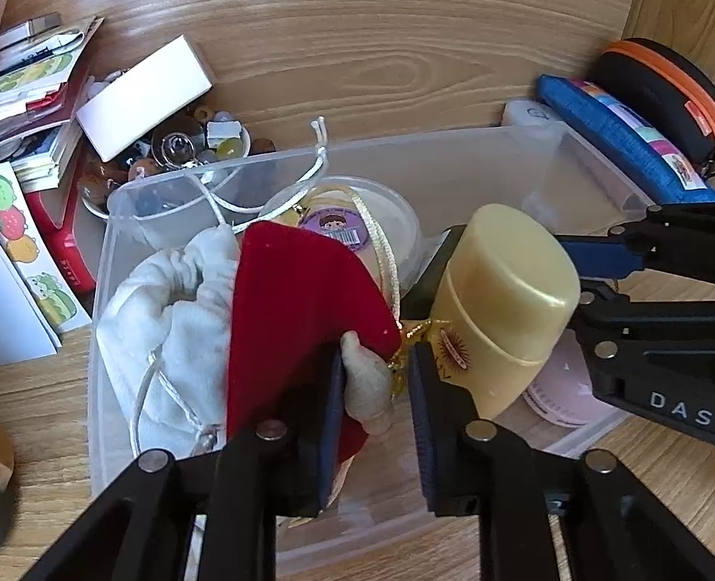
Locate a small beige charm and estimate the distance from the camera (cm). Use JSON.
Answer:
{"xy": [370, 374], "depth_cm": 10.6}

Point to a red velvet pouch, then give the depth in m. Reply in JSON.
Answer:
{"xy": [296, 329], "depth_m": 0.092}

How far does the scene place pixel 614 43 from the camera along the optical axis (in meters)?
0.276

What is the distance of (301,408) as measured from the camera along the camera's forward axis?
8.6cm

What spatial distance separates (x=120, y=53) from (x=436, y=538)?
1.033 ft

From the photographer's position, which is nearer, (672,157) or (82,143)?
(82,143)

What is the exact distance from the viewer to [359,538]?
0.443 feet

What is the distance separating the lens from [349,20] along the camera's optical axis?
0.229 metres

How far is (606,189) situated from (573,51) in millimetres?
233

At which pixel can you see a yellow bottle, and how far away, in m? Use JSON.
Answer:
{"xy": [508, 303], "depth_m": 0.091}

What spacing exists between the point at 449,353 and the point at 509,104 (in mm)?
305

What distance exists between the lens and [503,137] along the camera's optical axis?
198mm

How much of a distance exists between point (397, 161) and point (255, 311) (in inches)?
5.21

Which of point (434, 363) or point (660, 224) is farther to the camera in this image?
point (660, 224)

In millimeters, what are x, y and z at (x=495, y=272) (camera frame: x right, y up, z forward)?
(33, 4, 91)

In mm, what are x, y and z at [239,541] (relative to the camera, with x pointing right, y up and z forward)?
(-19, -39, 51)

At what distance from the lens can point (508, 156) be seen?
210 mm

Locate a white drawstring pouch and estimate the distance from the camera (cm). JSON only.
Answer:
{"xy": [167, 329], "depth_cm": 9.5}

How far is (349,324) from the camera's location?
0.106 m

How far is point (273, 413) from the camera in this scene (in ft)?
0.290

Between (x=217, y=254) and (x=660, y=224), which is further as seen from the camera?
(x=660, y=224)
